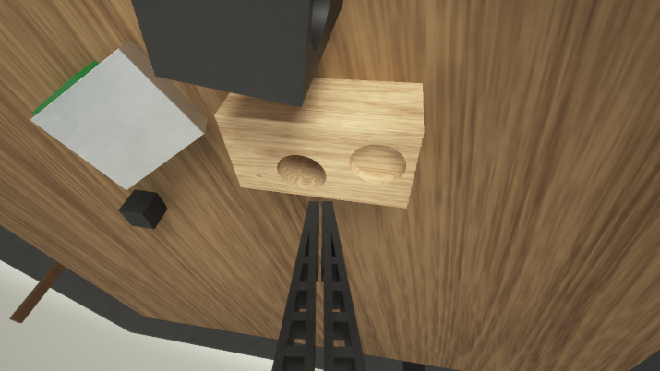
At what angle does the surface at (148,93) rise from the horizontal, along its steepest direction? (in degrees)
29
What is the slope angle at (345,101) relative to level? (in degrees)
90
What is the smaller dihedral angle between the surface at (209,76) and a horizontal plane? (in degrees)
0
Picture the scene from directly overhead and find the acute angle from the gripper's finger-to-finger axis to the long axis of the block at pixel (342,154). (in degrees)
4
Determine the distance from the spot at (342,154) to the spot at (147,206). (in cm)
26.2
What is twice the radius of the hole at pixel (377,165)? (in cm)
3.3
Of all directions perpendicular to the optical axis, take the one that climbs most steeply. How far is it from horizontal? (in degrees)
51
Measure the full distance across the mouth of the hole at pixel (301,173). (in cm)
3.3
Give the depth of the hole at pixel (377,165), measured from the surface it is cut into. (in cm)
0.7
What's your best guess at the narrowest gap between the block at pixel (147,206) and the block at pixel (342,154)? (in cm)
17.1
